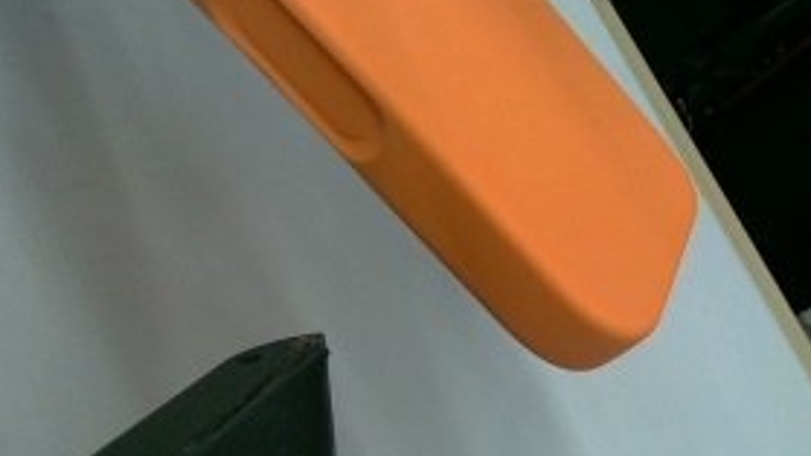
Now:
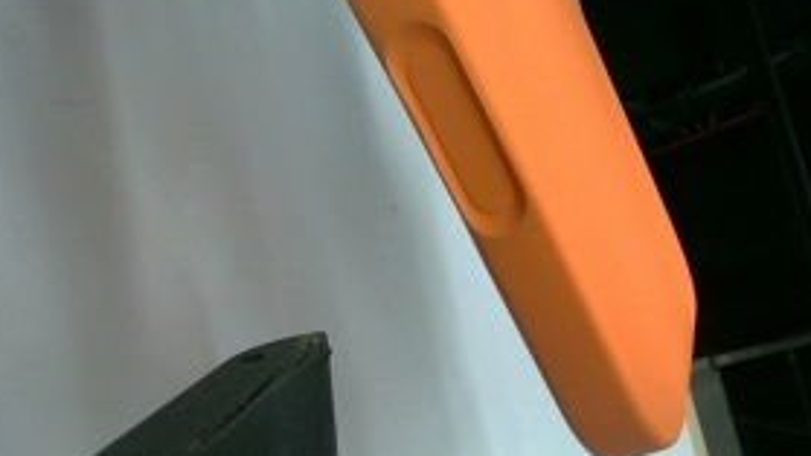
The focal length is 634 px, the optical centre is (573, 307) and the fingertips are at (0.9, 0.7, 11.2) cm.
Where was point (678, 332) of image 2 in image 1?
[661, 227]
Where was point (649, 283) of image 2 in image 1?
[601, 180]
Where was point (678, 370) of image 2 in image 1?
[662, 264]
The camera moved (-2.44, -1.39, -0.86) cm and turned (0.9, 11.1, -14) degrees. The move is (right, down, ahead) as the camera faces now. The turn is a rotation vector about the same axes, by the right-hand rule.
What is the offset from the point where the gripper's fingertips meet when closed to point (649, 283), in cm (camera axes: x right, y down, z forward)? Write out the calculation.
Match in image 1: (601, 180)
Lens distortion: small
Corrected for the turn = (601, 180) rotated by (-0.9, -11.1, 14) degrees = (508, 185)
Shift in x = 508 - 649 = -141 px
Pixels from centre = 508 - 573 = -65 px
Depth = (focal length * move right - pixels from centre * move ahead) / shift = (634 * (-2.44) - (-65) * (-0.86)) / (-141) = (-1546.96 - 55.9) / (-141) = -1602.86 / (-141) = 11.4 cm
Right of the camera = (x - centre x) * depth / focal length = (649 - 573) * 11.4 / 634 = 1.4 cm
Down from the camera = (y - centre y) * depth / focal length = (283 - 307) * 11.4 / 634 = -0.4 cm
Offset = (right, down, depth) - fingertips = (1.4, -0.4, 11.4) - (0.9, 0.7, 11.2) = (0.5, -1.1, 0.2) cm
Is that point where the fingertips would close? yes
